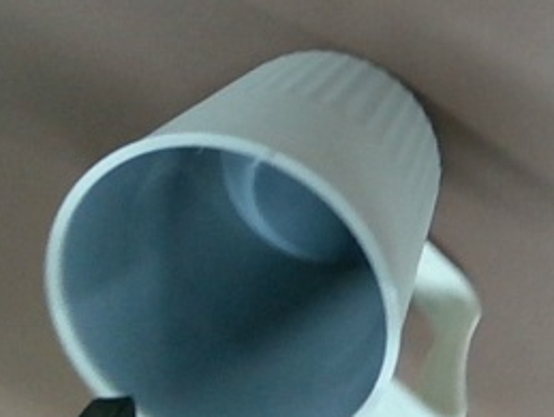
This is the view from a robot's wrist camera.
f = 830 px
The 3D distance between the spot at (510, 172) and the spot at (185, 189) comes to 0.103 metres.
The range from the camera to the spot at (533, 170) is 0.256 metres.
The photo places the spot at (452, 341) at a depth of 0.290 metres.
From where the picture was taken, the spot at (510, 172) is about 0.259 metres away.
The 3D distance between the spot at (311, 311) and the spot at (304, 174) comes to 0.089 metres.
In camera coordinates, the spot at (311, 311) has a depth of 0.259 metres.
In the depth comparison of the spot at (185, 189) and the spot at (304, 174), the closer one is the spot at (304, 174).
The spot at (473, 103) sits 0.254 metres from the camera.
